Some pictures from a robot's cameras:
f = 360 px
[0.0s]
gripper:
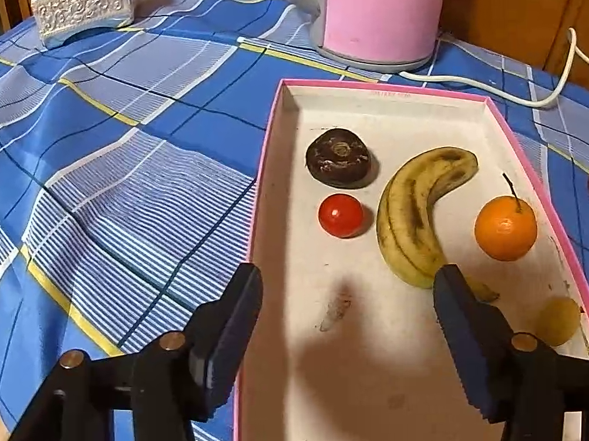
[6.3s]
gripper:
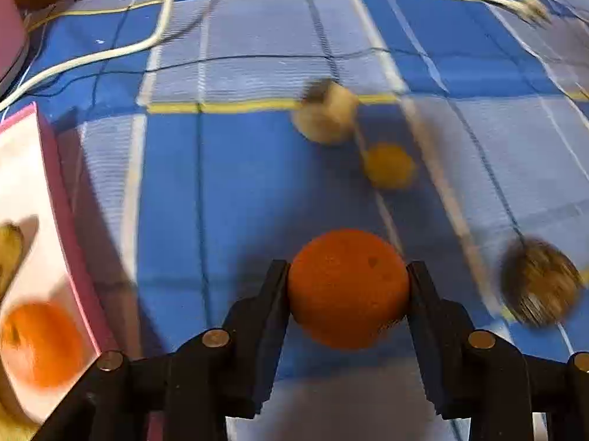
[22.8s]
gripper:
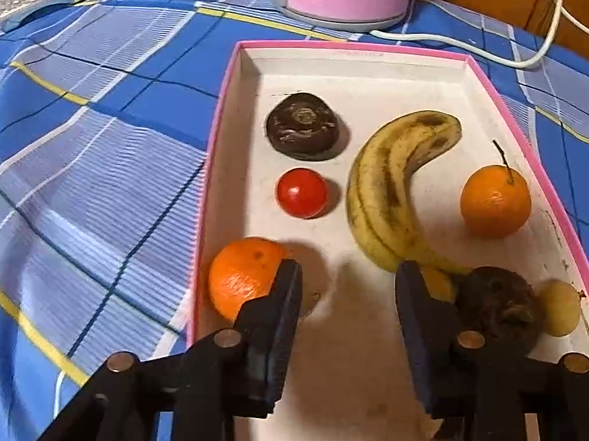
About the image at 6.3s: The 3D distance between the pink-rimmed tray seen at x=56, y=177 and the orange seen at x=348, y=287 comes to 17 cm.
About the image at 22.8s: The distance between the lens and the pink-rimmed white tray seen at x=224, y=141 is 19 cm.
